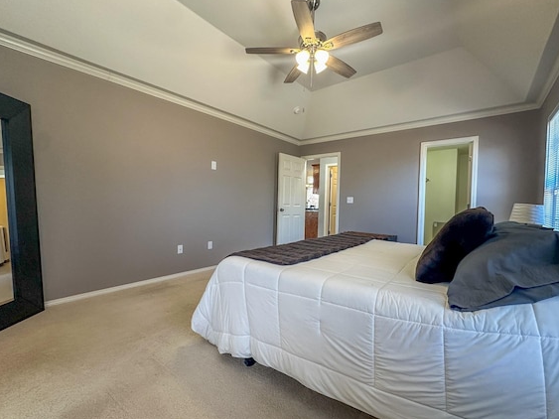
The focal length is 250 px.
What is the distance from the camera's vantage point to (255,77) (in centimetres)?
366

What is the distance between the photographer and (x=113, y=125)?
2.86 metres

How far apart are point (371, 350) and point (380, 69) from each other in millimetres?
3751

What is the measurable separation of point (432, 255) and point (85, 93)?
3.47 metres

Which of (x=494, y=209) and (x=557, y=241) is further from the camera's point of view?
(x=494, y=209)

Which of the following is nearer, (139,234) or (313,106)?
(139,234)

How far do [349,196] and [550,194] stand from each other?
2655 millimetres

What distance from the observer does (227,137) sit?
410 cm

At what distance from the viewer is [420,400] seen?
3.22 ft

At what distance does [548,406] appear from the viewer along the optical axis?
0.79m

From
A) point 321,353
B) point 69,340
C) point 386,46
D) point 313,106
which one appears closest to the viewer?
point 321,353

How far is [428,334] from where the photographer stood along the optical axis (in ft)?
3.14

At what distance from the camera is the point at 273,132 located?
4.83m

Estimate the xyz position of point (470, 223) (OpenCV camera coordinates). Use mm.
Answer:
(912, 69, 1175)

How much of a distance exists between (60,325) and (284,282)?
2116 millimetres

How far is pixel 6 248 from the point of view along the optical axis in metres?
2.17

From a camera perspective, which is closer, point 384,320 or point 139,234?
point 384,320

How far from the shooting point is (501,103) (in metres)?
3.28

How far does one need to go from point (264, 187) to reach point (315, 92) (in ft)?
6.31

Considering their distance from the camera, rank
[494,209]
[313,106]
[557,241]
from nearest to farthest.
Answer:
[557,241]
[494,209]
[313,106]

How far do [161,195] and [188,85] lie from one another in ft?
4.85

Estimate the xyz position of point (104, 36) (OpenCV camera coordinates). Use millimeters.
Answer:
(-1710, -1695, 2442)

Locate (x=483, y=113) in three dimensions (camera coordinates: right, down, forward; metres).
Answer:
(2.93, -1.38, 3.53)
